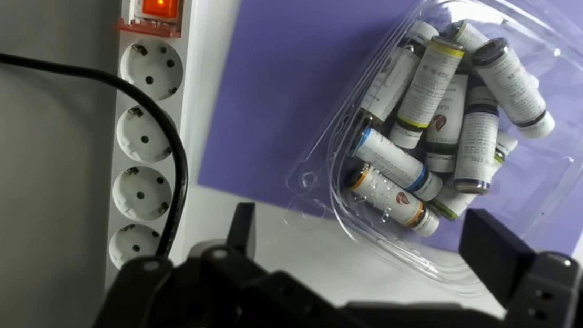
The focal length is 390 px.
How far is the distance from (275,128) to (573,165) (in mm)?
250

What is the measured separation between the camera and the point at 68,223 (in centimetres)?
30.7

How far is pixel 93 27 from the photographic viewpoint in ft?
0.929

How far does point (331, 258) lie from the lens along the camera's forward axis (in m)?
0.326

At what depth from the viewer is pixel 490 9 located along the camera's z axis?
294 millimetres

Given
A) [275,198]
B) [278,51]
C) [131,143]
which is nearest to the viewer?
[131,143]

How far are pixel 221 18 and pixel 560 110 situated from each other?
276mm

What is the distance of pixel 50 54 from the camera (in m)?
0.285

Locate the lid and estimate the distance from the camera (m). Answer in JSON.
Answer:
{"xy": [575, 63], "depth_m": 0.308}

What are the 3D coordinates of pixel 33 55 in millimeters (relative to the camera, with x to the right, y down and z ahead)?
(-189, -79, 285)

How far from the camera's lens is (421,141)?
0.301m

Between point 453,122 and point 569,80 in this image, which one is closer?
point 453,122

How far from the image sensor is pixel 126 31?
0.249m

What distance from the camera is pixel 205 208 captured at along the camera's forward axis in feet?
1.027

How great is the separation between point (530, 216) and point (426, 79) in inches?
6.38

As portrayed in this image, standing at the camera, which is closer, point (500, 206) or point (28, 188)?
point (28, 188)

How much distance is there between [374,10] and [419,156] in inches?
4.54

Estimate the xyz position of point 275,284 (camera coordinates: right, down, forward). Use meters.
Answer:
(-0.004, 0.030, 0.094)
